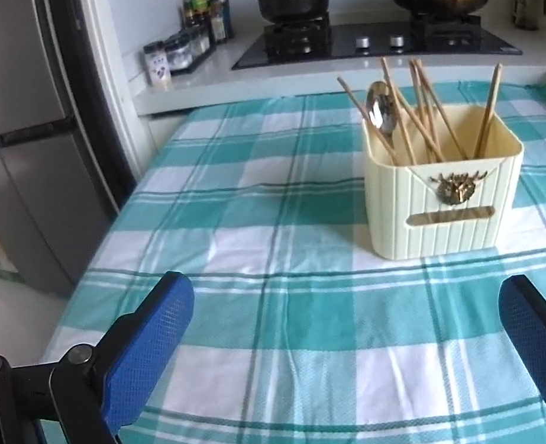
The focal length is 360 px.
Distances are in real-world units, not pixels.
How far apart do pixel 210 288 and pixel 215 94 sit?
542 millimetres

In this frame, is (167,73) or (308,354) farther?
(167,73)

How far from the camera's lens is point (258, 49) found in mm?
966

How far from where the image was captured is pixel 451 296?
13.19 inches

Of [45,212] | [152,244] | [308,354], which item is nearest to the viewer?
[308,354]

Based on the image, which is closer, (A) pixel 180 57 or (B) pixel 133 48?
(B) pixel 133 48

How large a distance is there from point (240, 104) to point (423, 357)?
0.67m

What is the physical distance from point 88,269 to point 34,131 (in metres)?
0.69

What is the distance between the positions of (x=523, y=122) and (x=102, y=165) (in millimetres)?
1006

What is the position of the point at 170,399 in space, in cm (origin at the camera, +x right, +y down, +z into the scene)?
(-10.4, 17.0, 31.3)

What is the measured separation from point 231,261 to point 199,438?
8.52 inches

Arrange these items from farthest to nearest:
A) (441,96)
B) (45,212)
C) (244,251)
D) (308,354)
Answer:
(45,212) > (441,96) > (244,251) > (308,354)

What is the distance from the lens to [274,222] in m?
0.48

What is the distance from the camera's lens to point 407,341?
1.023ft

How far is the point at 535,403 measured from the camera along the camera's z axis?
224 mm

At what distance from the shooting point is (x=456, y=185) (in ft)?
1.02

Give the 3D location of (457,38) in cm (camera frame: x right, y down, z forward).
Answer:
(48.8, -49.5, 80.6)

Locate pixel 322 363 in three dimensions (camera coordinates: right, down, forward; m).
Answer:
(0.041, 0.130, 0.317)

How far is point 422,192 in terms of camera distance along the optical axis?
12.74 inches

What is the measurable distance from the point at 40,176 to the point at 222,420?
1040 mm

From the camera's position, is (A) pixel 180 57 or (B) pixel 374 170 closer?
(B) pixel 374 170

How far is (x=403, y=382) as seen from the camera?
282 mm

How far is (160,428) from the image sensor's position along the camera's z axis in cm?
28.9
